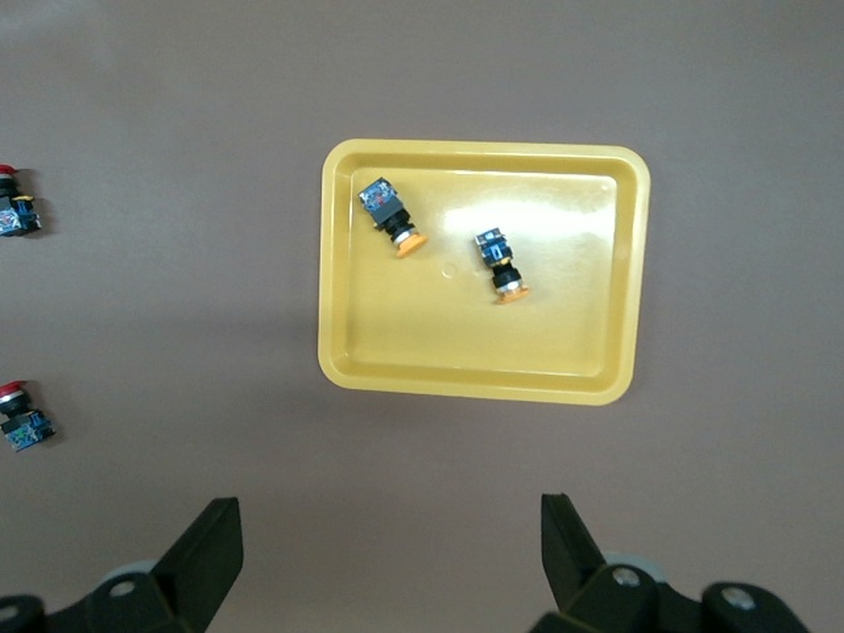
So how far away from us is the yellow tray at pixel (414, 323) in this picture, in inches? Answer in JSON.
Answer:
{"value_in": 22.3}
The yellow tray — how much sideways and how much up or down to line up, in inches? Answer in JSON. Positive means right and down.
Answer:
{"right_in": 0.1, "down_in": -0.3}
